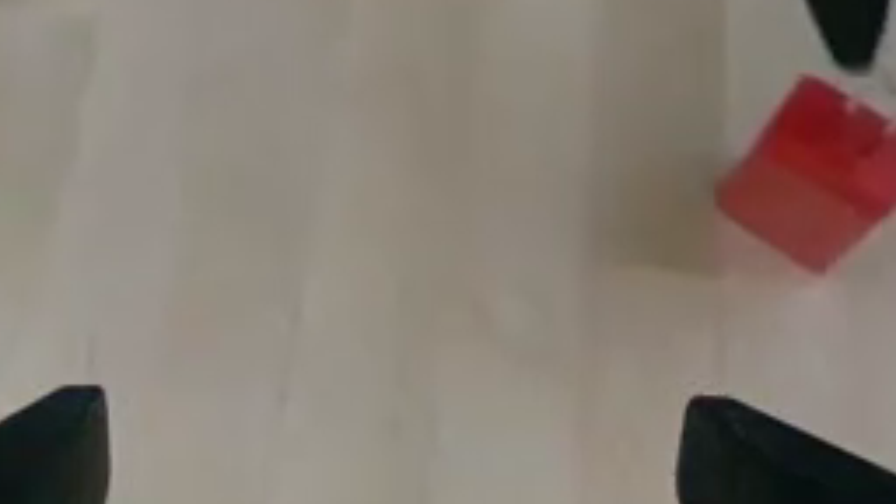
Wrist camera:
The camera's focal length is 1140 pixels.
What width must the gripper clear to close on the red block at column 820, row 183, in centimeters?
Somewhere near 4.3 cm.

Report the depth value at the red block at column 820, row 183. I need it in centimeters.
I'd estimate 35.1 cm.

